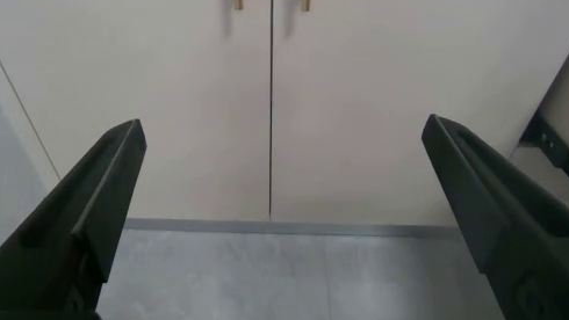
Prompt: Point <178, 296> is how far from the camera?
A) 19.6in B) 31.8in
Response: B

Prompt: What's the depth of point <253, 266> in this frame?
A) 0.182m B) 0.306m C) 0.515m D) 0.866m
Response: D

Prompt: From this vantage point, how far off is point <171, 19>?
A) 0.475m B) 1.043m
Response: A

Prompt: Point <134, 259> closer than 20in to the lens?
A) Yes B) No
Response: B

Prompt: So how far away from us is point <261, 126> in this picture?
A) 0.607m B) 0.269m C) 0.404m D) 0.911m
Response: A

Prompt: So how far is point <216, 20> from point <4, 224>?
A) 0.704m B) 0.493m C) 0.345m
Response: B

